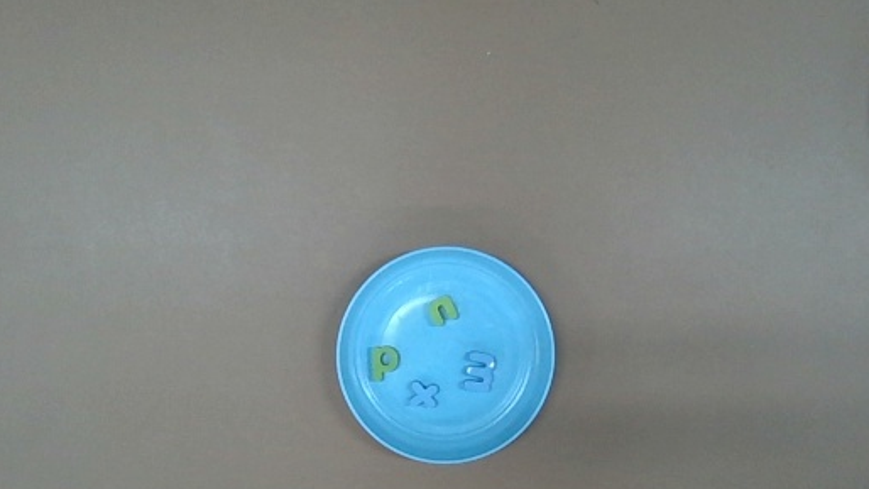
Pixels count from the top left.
The blue plate measures 0.198 metres across.
Relative to the camera, the blue plate sits at a depth of 0.617 metres.
